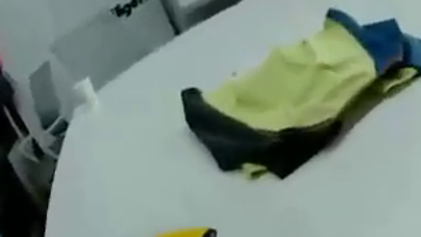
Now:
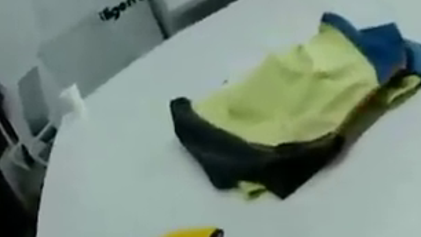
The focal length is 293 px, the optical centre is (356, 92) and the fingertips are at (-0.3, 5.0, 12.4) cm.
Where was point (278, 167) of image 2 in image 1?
[280, 149]
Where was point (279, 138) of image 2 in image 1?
[283, 124]
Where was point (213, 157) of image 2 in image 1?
[220, 141]
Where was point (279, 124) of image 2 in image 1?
[283, 112]
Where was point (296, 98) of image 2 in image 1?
[299, 88]
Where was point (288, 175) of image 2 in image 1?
[288, 157]
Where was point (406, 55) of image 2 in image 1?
[403, 48]
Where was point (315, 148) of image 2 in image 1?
[315, 132]
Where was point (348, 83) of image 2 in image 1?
[348, 74]
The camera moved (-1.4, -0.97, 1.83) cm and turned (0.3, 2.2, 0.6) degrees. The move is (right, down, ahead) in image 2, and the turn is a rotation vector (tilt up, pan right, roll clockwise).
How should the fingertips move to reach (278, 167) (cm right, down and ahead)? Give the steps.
Same point in image 1: (280, 149)
Lens distortion: too large to triangulate
Depth ≈ 25.3 cm
Right of the camera ≈ -7.1 cm
Down from the camera ≈ 6.7 cm
From the fingertips = (right, down, depth) - fingertips = (-7.1, 6.7, 25.3) - (-0.3, 5.0, 12.4) = (-6.8, 1.7, 12.9) cm
Between the fingers? no
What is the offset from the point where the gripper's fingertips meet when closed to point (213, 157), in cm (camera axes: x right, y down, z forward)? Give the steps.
Same point in image 1: (220, 141)
Lens distortion: too large to triangulate
Depth ≈ 27.5 cm
Right of the camera ≈ -15.0 cm
Down from the camera ≈ 6.8 cm
From the fingertips = (right, down, depth) - fingertips = (-15.0, 6.8, 27.5) - (-0.3, 5.0, 12.4) = (-14.7, 1.8, 15.1) cm
Between the fingers? no
